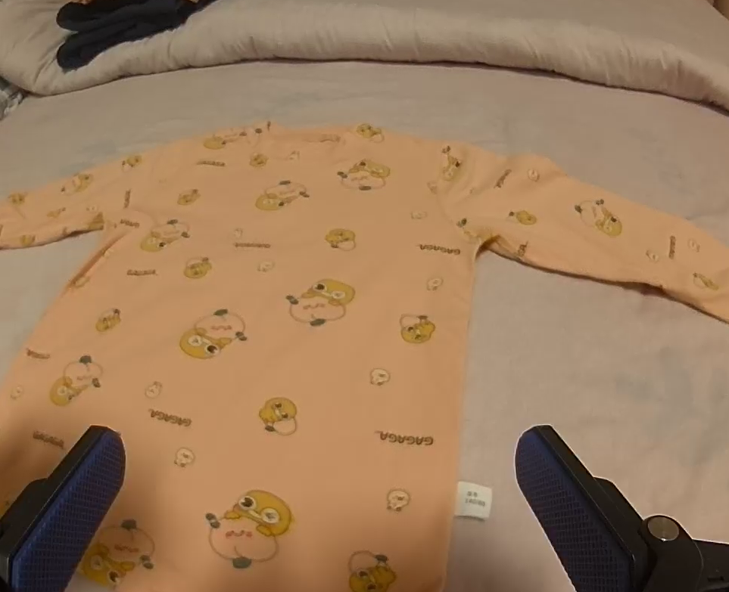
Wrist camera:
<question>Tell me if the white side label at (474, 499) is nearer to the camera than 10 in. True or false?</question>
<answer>true</answer>
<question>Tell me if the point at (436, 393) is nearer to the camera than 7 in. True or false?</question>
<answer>false</answer>
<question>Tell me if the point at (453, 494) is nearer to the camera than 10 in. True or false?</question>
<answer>true</answer>
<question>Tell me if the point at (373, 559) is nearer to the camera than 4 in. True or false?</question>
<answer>false</answer>
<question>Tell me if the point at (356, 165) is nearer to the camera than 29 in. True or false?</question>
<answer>true</answer>
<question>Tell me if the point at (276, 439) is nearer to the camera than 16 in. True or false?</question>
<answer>true</answer>
